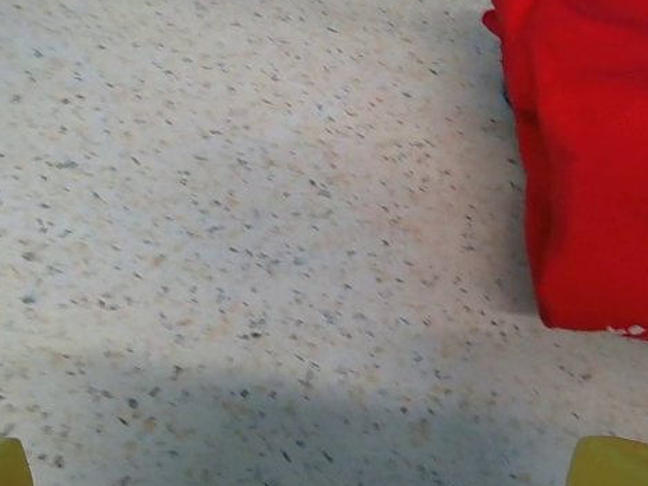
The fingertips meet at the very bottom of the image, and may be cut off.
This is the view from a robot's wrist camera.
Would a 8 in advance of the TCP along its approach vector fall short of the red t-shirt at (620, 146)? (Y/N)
N

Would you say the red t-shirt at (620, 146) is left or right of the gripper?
right

